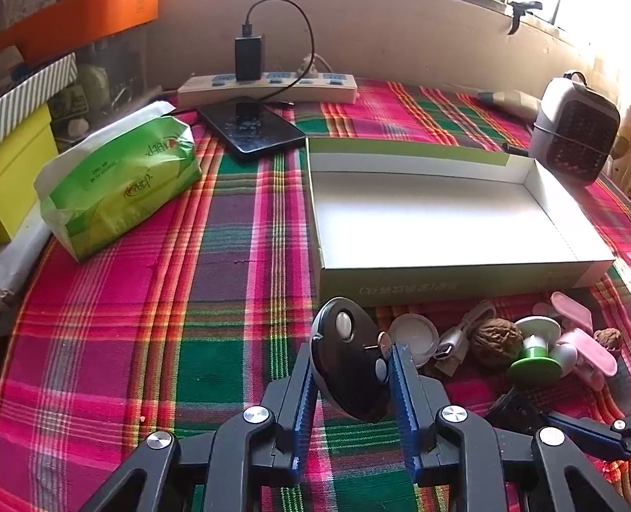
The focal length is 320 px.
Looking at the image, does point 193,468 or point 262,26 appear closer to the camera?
point 193,468

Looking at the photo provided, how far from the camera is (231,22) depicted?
450mm

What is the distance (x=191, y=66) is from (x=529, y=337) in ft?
2.067

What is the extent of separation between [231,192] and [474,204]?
0.213 metres

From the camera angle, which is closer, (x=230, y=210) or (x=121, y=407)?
(x=121, y=407)

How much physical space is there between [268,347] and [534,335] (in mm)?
151

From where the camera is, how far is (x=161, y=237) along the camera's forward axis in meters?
0.225

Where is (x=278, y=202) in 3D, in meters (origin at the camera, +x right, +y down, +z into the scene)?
(-0.030, -0.042, 0.254)

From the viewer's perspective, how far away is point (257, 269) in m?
0.207

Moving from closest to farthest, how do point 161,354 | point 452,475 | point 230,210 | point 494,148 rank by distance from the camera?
point 452,475, point 161,354, point 230,210, point 494,148

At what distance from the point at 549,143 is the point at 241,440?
41.2 centimetres

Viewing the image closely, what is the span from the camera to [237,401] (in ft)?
0.487

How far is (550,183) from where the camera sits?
257 mm

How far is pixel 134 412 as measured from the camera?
0.452ft

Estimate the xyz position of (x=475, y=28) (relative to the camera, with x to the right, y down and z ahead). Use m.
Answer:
(0.291, -0.449, 0.458)

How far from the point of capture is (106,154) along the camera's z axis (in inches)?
8.43

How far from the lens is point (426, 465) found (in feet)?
0.199

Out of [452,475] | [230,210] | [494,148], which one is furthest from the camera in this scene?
[494,148]

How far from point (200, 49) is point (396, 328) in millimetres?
574

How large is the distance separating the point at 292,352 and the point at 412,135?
11.56 inches

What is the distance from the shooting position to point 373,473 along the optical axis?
12.4 centimetres

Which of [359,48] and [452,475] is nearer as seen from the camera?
[452,475]

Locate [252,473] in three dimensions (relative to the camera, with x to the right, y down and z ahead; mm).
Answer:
(-16, 50, 62)
